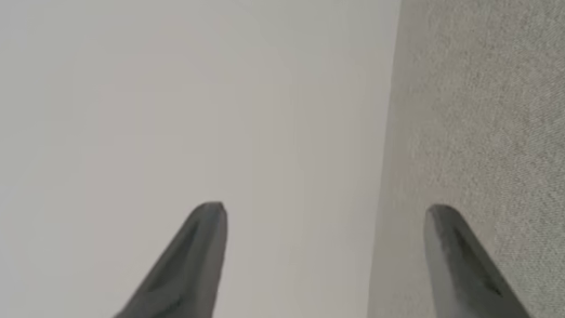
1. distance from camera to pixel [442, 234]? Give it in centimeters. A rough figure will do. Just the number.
9
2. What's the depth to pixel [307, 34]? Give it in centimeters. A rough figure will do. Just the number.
57
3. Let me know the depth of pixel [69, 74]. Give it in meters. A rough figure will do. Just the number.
0.58
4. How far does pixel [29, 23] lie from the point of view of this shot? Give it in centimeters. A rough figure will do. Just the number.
55
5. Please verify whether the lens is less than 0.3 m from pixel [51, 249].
No.
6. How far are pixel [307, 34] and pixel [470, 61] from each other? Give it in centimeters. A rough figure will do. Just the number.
35
